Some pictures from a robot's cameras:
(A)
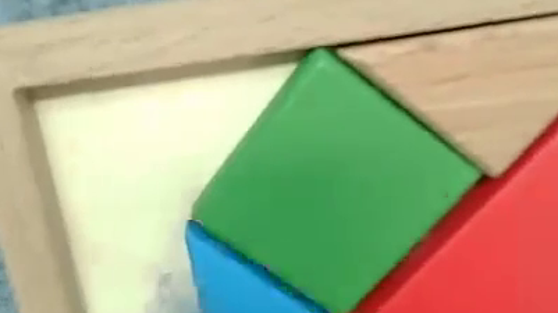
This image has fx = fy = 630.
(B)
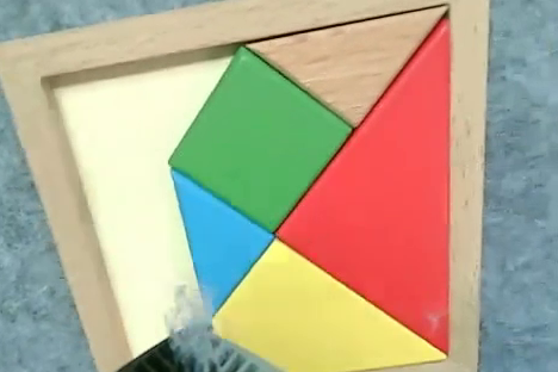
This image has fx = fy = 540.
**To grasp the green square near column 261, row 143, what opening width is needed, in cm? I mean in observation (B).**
Approx. 3.4 centimeters.

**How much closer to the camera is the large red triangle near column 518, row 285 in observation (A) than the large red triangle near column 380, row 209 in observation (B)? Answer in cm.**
3.4 centimeters.

